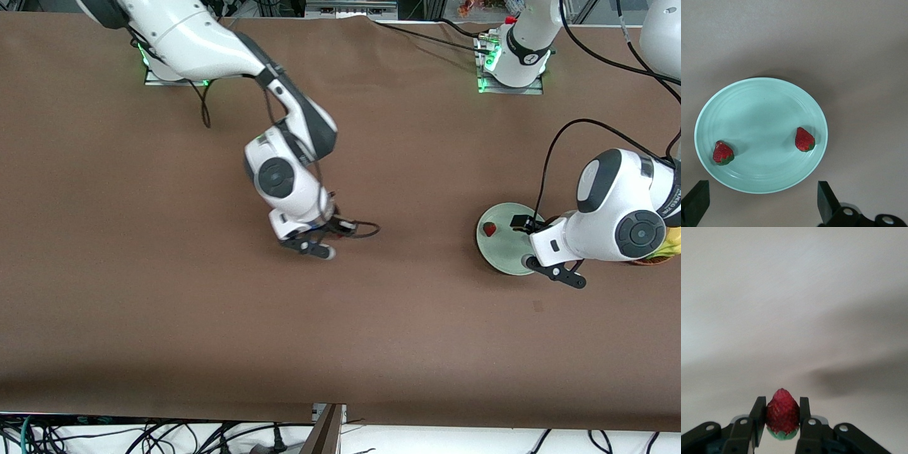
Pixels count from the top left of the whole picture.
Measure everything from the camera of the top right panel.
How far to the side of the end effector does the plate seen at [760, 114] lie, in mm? Left by 13 mm.
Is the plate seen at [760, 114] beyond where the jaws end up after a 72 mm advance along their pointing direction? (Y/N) Y.
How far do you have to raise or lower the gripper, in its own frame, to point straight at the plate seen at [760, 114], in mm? Up by 54 mm.
